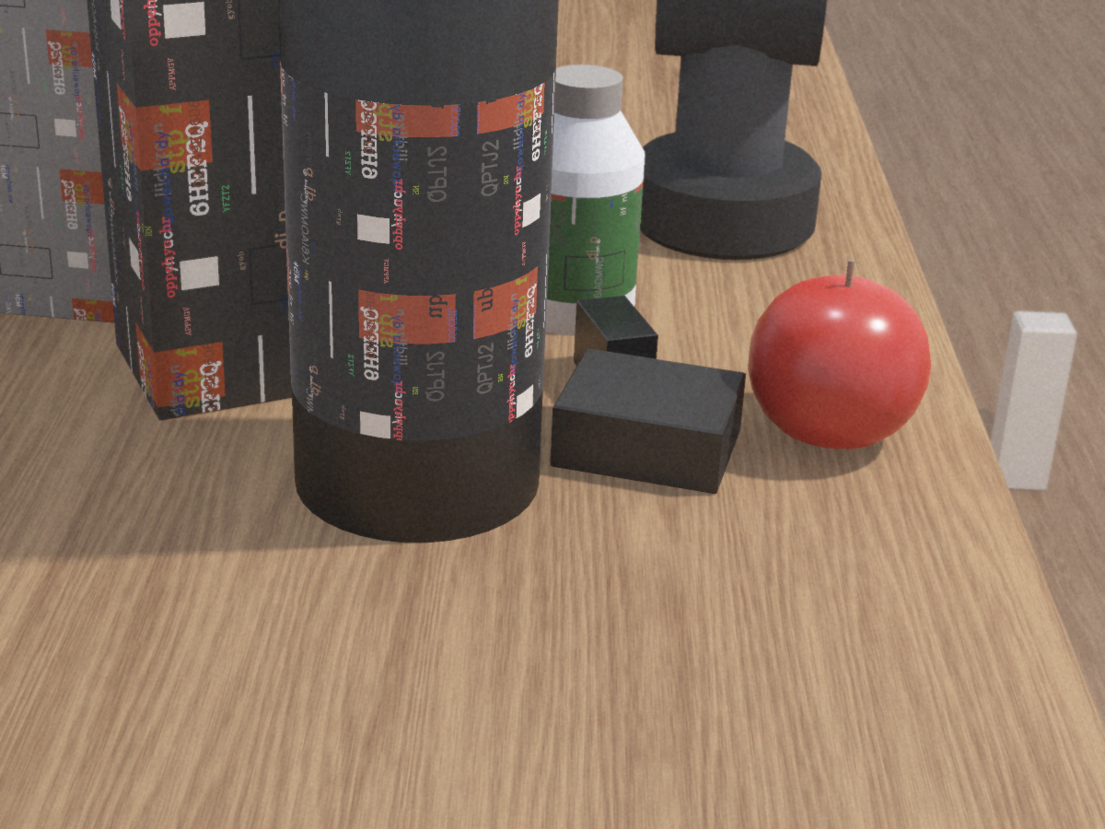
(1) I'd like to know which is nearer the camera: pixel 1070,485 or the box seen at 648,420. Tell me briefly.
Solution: The closer one is the box seen at 648,420.
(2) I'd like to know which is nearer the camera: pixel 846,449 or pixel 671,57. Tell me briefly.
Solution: The closer one is pixel 846,449.
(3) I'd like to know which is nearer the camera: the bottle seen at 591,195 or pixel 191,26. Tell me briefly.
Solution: The closer one is pixel 191,26.
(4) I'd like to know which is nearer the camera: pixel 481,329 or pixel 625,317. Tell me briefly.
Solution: The closer one is pixel 481,329.
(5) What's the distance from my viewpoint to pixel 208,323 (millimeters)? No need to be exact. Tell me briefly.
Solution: That's 672 millimeters.
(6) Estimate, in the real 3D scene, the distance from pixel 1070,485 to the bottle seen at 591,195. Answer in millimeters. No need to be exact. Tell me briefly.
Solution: Approximately 1900 millimeters.
